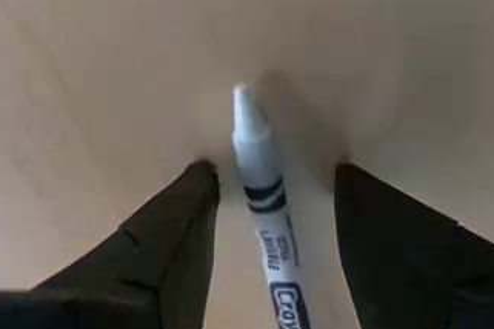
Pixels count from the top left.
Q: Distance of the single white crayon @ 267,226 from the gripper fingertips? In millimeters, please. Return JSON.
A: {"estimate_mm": 9}
